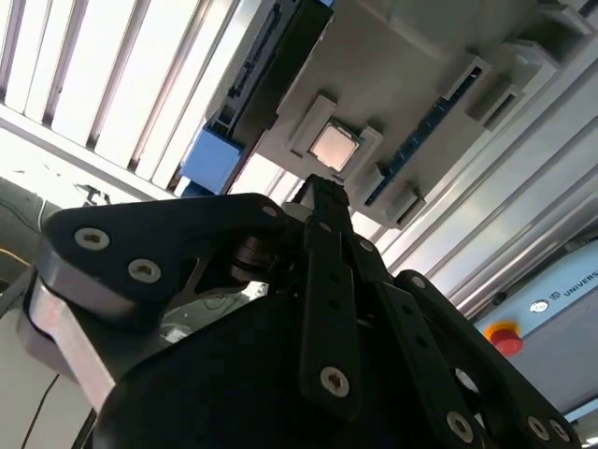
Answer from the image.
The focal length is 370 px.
The camera depth at the spot at pixel (239, 79) is 15.8 centimeters.
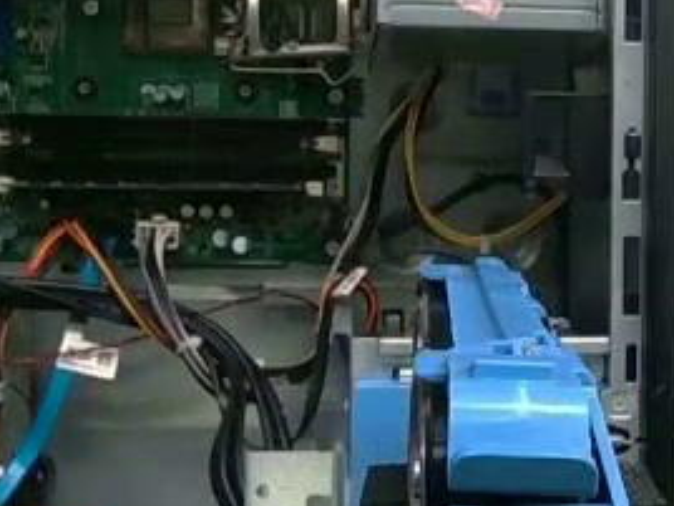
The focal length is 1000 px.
The camera depth at the spot at pixel (179, 492) is 50.0 centimeters.
